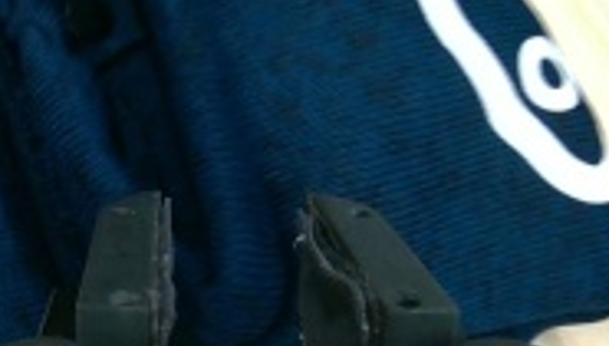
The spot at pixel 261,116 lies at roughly 15.1cm from the camera.
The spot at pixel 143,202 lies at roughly 10.0cm from the camera.
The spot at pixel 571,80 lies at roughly 19.2cm from the camera.
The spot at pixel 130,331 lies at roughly 7.2cm from the camera.
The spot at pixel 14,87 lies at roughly 15.5cm from the camera.
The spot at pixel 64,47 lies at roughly 15.6cm from the camera.
